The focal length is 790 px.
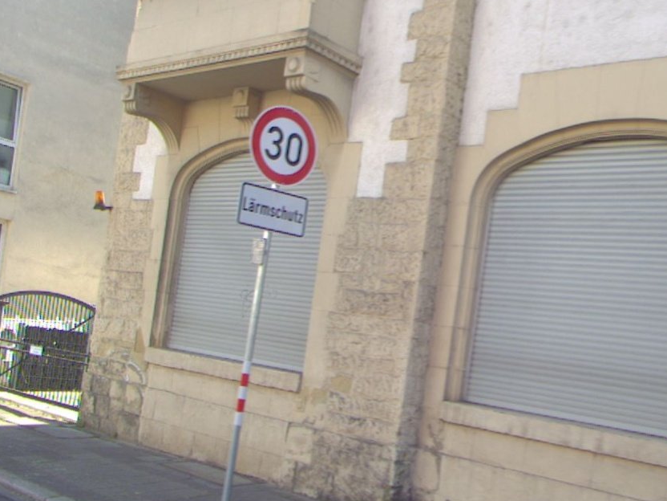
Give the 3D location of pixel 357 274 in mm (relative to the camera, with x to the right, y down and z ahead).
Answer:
(242, 226, 7710)

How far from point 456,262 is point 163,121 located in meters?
4.33

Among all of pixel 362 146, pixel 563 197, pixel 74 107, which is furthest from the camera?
pixel 74 107

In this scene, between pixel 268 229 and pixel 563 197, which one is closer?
pixel 268 229

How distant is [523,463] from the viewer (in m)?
6.39

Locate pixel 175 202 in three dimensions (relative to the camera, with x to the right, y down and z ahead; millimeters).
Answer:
(-1897, -534, 10030)

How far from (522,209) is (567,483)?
2.40 m

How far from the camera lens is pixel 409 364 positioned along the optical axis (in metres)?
7.09

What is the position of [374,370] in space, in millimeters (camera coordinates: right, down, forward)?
(390, 1073, 7309)

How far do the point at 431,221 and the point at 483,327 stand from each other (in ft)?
3.45

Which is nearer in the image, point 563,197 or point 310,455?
point 563,197

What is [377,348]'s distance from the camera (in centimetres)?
736

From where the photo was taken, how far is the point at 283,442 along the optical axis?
7935mm

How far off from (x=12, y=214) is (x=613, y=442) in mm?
14335

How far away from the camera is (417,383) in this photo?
7.14 meters

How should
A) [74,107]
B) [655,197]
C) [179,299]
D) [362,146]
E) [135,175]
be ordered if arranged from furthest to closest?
[74,107], [135,175], [179,299], [362,146], [655,197]

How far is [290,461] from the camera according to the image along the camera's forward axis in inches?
307

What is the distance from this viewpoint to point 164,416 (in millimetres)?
9389

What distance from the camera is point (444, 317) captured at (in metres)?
7.24

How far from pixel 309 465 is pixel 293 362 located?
45.6 inches

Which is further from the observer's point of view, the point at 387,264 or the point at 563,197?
the point at 387,264

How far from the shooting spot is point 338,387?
7586mm

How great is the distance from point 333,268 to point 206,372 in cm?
207
